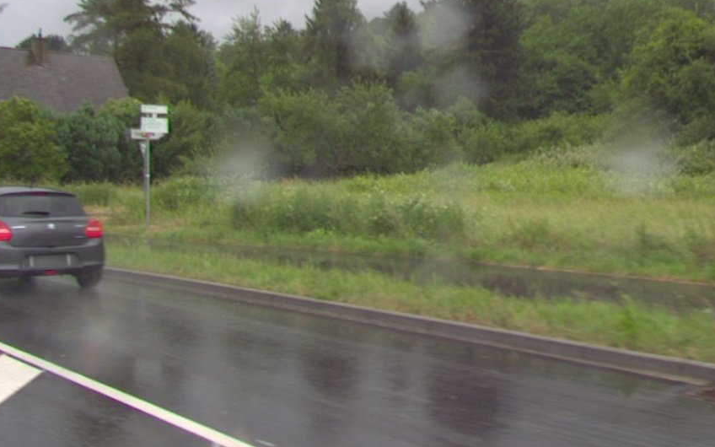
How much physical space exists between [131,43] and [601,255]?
185ft

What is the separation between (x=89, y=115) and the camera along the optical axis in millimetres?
44060

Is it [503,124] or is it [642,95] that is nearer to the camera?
[642,95]

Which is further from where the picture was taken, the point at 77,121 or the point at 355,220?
the point at 77,121

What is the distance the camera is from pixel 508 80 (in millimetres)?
76499

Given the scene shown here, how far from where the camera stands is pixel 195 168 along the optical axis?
142 ft

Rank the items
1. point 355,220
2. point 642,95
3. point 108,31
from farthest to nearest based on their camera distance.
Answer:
point 108,31
point 642,95
point 355,220

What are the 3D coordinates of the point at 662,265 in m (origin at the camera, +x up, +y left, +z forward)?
(-0.61, -4.55, 12.20)

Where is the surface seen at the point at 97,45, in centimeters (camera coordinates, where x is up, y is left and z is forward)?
(1324, 1953, 6564)

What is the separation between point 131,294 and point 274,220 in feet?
27.6

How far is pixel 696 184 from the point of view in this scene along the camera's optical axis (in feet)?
110

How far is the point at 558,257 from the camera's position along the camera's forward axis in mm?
13700

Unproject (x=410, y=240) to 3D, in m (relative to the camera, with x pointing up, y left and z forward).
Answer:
(-0.32, -1.04, 16.32)

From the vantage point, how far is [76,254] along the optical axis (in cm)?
1119

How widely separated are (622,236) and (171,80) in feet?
182

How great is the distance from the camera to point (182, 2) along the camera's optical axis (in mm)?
67115

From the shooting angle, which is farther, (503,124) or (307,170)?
(503,124)

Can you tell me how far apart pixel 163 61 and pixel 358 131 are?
3487cm

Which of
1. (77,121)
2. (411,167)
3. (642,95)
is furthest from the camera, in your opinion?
(642,95)

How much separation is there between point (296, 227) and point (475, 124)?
4895 centimetres

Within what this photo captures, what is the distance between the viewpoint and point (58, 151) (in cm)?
4244

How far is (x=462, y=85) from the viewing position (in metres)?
74.3

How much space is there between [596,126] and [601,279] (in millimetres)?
63532
